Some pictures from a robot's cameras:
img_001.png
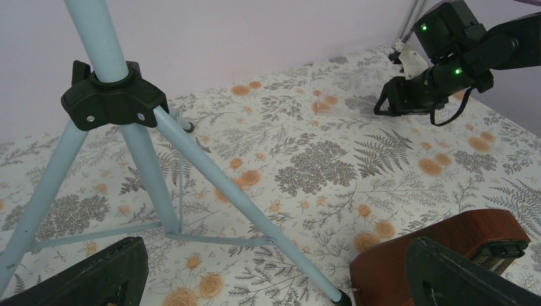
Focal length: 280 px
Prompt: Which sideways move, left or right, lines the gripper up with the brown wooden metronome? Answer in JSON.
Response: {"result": "right"}

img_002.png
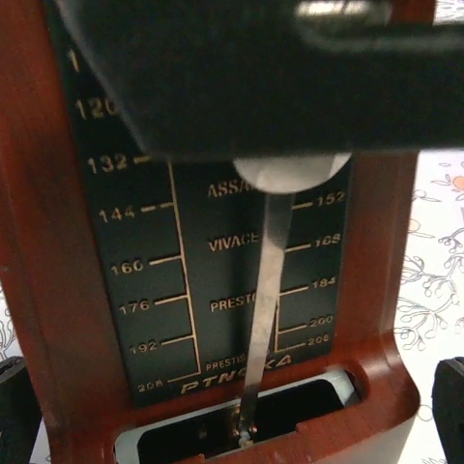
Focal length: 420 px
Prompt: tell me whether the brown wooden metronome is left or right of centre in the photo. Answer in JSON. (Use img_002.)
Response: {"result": "left"}

